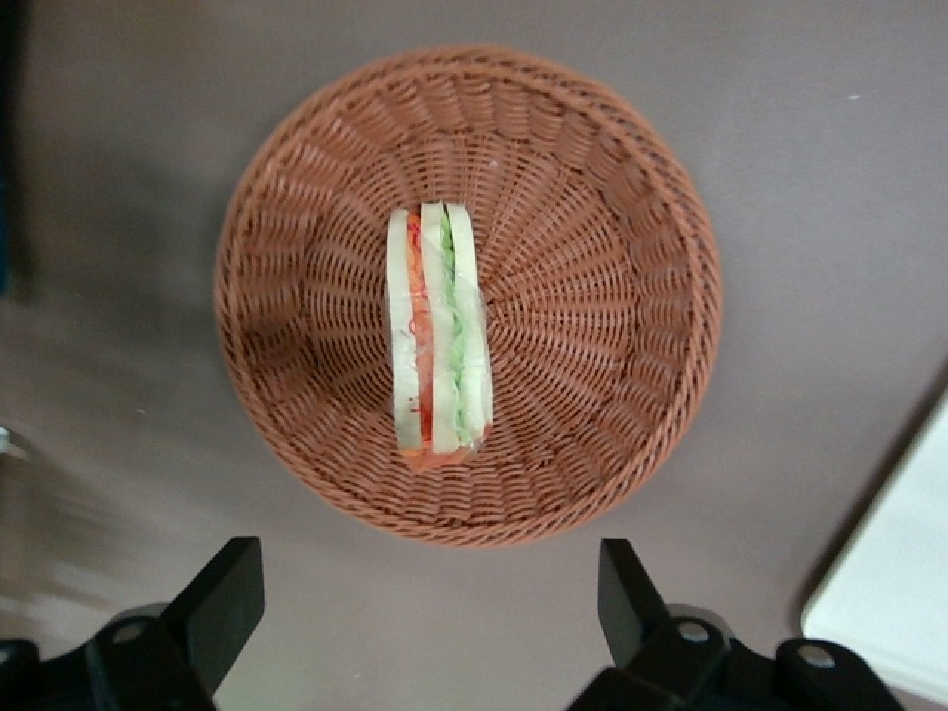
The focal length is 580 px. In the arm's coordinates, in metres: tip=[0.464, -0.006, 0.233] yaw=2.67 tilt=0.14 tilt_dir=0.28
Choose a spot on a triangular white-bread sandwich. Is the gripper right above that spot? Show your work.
Triangular white-bread sandwich: at (434, 334)
Where the gripper would land: (476, 405)
Error right in the picture: about -0.023 m
Error up in the picture: about 0.032 m
Picture right, in the arm's axes = (cos(yaw), sin(yaw)) = (cos(2.67), sin(2.67)) = (-0.891, 0.454)
Picture up, in the arm's axes = (-sin(yaw), cos(yaw)) = (-0.454, -0.891)
Move = error right * picture right + error up * picture up = -0.023 * (-0.891, 0.454) + 0.032 * (-0.454, -0.891) = (0.006, -0.039) m
New position = tip + move = (0.464, -0.006) + (0.006, -0.039) = (0.470, -0.045) m
Length of the move = sqrt(0.006^2 + (-0.039)^2) = 0.039 m
Lined up (within 0.02 m)? 0.039 >= 0.02, so no
